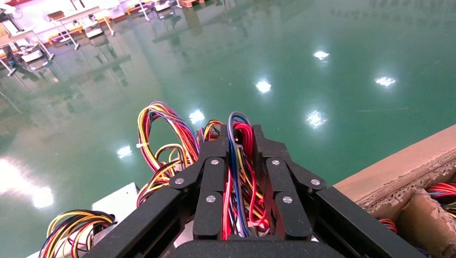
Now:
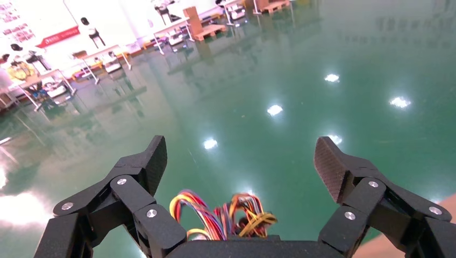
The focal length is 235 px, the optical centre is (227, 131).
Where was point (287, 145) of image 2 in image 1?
[274, 117]
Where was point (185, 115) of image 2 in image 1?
[171, 85]
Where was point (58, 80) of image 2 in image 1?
[33, 44]
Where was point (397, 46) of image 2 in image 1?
[388, 22]
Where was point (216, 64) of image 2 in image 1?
[205, 34]
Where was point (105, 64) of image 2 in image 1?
[85, 29]
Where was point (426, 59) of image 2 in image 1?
[414, 36]
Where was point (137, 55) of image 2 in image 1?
[120, 20]
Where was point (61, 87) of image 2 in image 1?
[37, 52]
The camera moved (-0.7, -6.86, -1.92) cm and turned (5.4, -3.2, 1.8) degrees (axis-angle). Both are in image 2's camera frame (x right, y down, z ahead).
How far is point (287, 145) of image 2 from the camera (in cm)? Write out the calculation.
Match in image 1: (274, 117)
Lens distortion: small
With the camera's turn undone = (274, 117) rotated by (-5.4, 3.2, -1.8) degrees = (288, 137)
Parallax in y = 137 - 145 = -8 px, too small to triangulate
Depth ~ 195.6 cm
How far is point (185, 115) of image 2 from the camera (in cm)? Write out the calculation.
Match in image 1: (171, 85)
Lens distortion: small
With the camera's turn undone = (171, 85) rotated by (-5.4, 3.2, -1.8) degrees = (184, 110)
Parallax in y = 110 - 115 = -5 px, too small to triangulate
Depth ~ 295.9 cm
